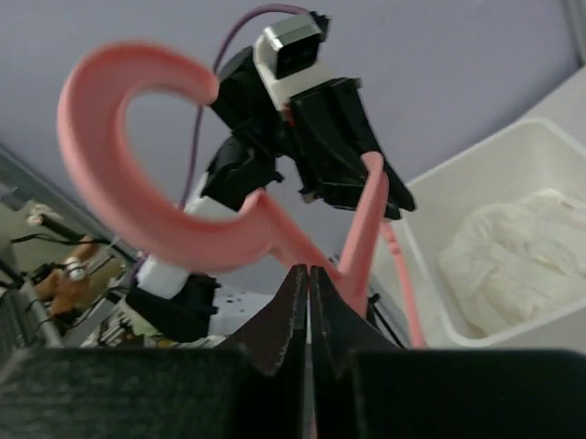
pixel column 130, row 13 camera distance = 681 mm
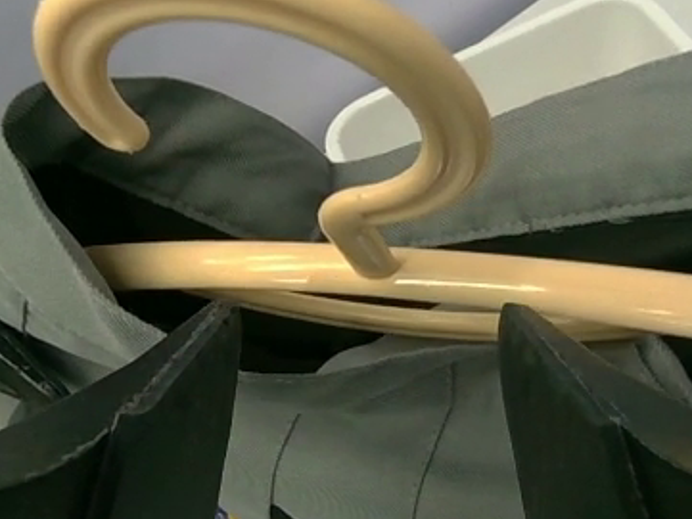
pixel column 75, row 464 camera distance = 74 mm
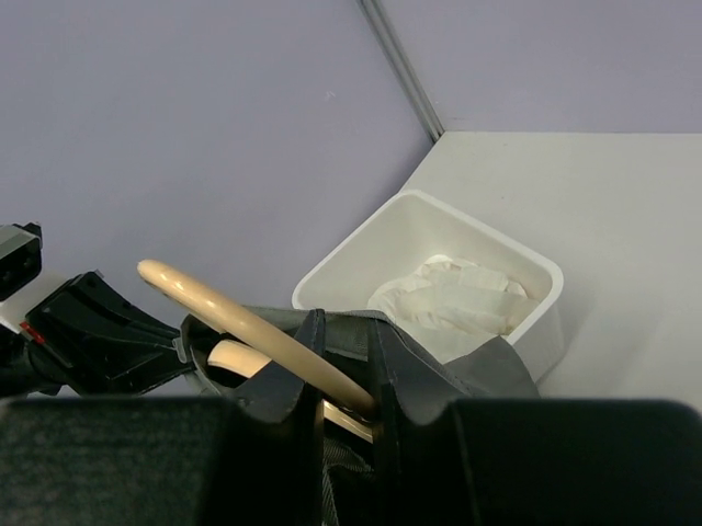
pixel column 559, row 240 camera distance = 704 mm
